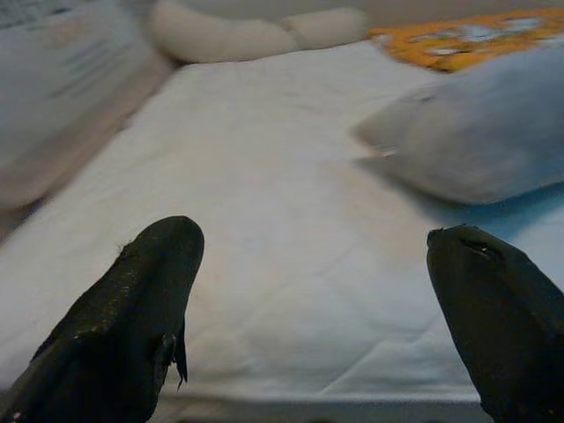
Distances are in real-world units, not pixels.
dist the spot at pixel column 352, row 186 to the spot at pixel column 454, row 68:
55.4 cm
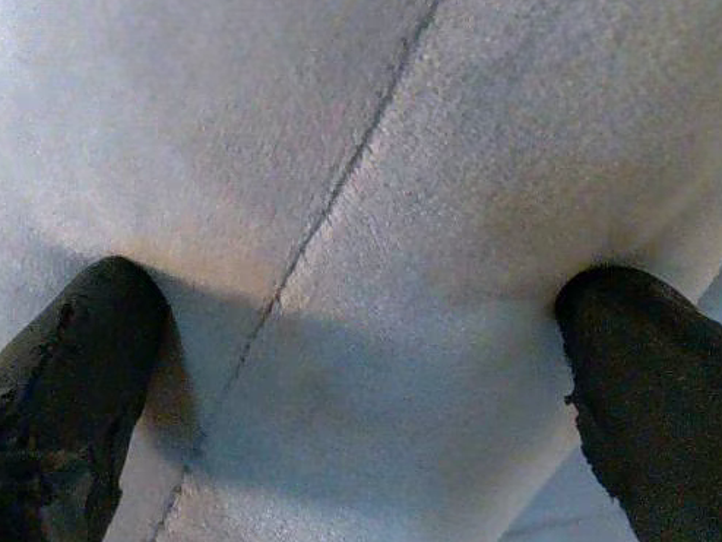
dist the spot at pixel column 73, row 311 to the spot at pixel column 173, row 22:
4.0 cm
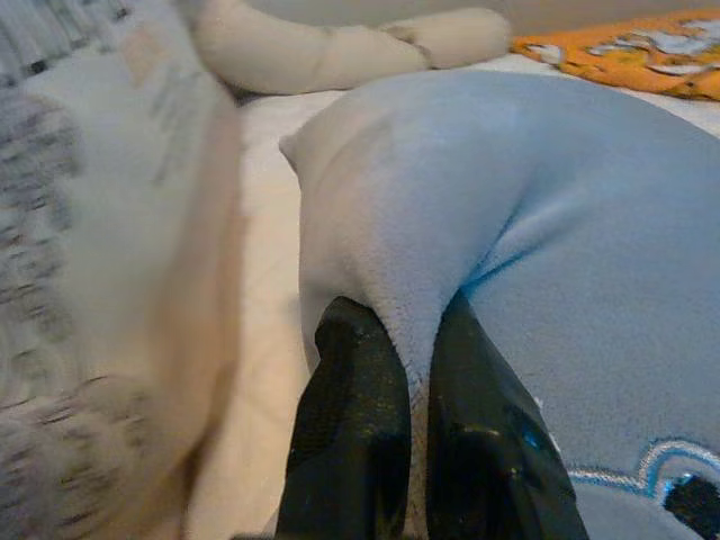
dist the spot at pixel column 521, row 304 to the spot at pixel column 543, row 137:
5.2 cm
